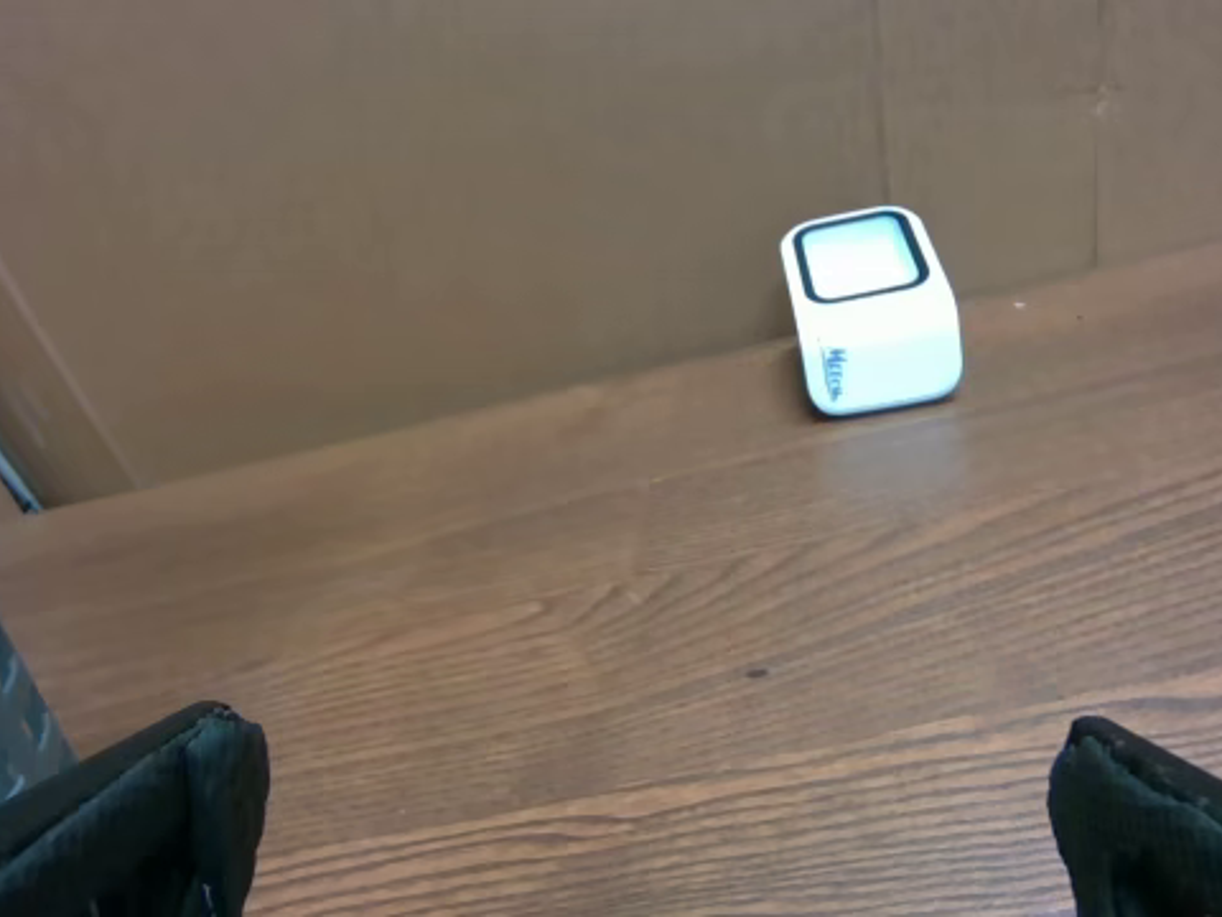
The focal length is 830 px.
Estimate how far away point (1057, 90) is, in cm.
54.5
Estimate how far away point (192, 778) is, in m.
0.084
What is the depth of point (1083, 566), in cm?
34.5
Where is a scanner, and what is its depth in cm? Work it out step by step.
Position in the image: (871, 312)
Endpoints: (795, 325), (953, 296)
Size in the image = sqrt((953 - 795)^2 + (325 - 296)^2) = 161 px
Actual size: about 9.0 cm
Distance from the camera = focal length * actual size / size in the image = 830 * 9.0 / 161 = 46.4 cm
